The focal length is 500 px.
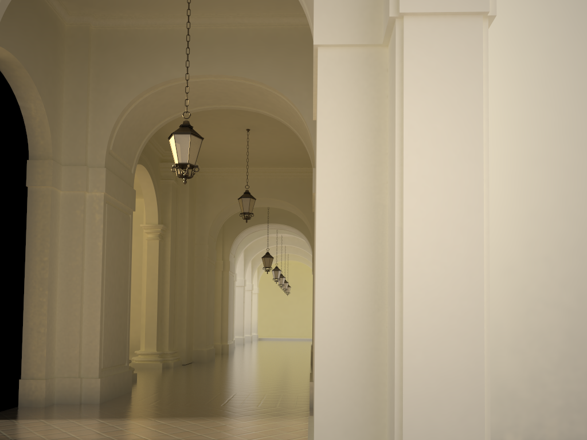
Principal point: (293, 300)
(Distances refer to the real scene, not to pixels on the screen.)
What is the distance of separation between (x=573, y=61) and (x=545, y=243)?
1.95 m

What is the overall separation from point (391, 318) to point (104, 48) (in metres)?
7.85

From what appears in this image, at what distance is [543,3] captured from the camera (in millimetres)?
5320

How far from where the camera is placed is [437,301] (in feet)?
11.3

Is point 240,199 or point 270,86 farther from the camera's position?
point 240,199

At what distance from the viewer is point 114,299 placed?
29.8 ft

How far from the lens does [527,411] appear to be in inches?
202

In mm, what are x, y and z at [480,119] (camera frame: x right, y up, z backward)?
(1299, 1254, -3484)

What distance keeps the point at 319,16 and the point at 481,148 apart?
1.67 meters

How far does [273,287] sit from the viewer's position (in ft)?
143

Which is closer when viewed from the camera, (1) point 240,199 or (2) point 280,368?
(1) point 240,199

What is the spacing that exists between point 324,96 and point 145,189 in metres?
11.7

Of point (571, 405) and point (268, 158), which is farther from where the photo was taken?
point (268, 158)

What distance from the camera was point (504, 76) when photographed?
17.4 ft

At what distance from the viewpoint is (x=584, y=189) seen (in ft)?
17.1

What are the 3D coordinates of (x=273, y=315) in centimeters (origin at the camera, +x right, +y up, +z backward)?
(-172, -133, -4360)

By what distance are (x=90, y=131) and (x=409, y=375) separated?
7564 millimetres

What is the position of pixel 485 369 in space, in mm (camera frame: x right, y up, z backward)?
(1319, -475, -3443)

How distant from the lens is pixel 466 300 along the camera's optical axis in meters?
3.43

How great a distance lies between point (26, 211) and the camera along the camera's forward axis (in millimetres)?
8193

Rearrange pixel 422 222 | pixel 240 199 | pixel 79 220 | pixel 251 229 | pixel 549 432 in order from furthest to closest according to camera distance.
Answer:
1. pixel 251 229
2. pixel 240 199
3. pixel 79 220
4. pixel 549 432
5. pixel 422 222

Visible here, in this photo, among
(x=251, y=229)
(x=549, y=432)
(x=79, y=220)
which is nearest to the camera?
(x=549, y=432)

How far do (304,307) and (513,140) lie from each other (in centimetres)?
3838
